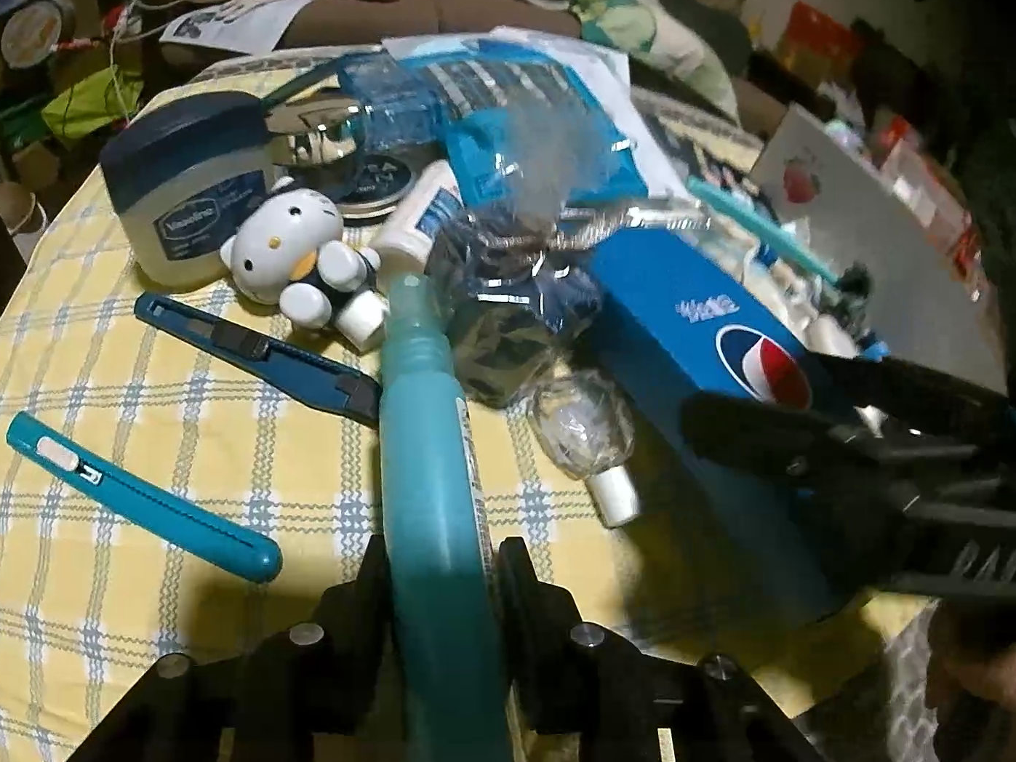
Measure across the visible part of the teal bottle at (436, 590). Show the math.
Physical span ≈ 2.1 cm
Endpoints: (392, 597), (490, 582)
Span in the image = √((490 - 392)² + (597 - 582)²) = 99 px
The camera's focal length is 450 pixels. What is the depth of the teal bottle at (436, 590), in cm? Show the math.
Depth = focal length · physical span / span in the image = 450 · 2.1 / 99 = 9.5 cm
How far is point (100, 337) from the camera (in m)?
0.15
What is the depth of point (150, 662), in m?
0.10
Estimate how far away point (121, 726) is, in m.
0.05
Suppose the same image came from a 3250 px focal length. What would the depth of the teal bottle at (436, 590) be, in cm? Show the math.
Depth = focal length · physical span / span in the image = 3250 · 2.1 / 99 = 68.9 cm
